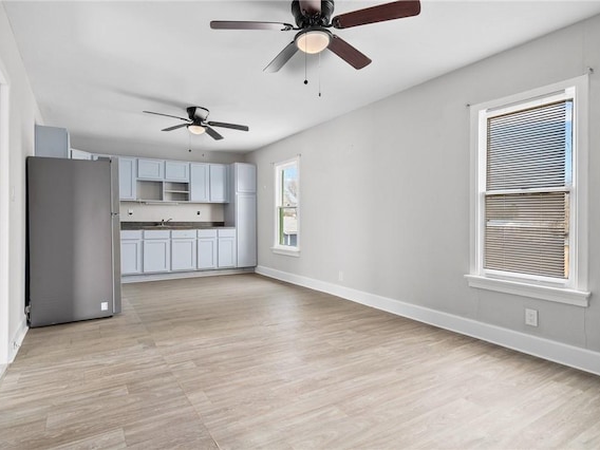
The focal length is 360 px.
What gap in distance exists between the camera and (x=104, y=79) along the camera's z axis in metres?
3.88

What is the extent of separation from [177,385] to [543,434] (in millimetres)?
2237

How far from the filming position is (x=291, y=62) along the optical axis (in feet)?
11.5

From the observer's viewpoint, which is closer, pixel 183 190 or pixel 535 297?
pixel 535 297

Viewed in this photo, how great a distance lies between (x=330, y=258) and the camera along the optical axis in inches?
222

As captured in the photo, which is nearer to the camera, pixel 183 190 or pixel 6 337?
pixel 6 337

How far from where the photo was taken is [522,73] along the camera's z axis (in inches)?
126

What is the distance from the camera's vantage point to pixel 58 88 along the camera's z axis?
13.5 ft

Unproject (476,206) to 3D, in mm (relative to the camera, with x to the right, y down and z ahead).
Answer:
(1731, -181, 3560)

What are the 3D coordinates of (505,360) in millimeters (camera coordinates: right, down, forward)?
(1664, 1100, 2951)

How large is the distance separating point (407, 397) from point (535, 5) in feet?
9.48

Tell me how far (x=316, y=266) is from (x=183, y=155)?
402 centimetres

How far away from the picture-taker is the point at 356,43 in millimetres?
3160

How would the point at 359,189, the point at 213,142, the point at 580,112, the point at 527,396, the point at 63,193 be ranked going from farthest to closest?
the point at 213,142 > the point at 359,189 > the point at 63,193 > the point at 580,112 > the point at 527,396

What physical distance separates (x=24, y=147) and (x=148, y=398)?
2.97 m

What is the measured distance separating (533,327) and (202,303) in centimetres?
386

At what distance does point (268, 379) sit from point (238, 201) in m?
5.47

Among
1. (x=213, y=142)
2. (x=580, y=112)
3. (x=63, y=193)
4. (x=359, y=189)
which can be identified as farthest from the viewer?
(x=213, y=142)

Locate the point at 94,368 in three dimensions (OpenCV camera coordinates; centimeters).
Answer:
(-162, 113, 282)

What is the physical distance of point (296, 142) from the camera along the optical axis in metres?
6.44

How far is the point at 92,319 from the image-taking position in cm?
417

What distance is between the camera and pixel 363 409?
2.19 metres

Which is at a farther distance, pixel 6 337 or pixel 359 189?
pixel 359 189
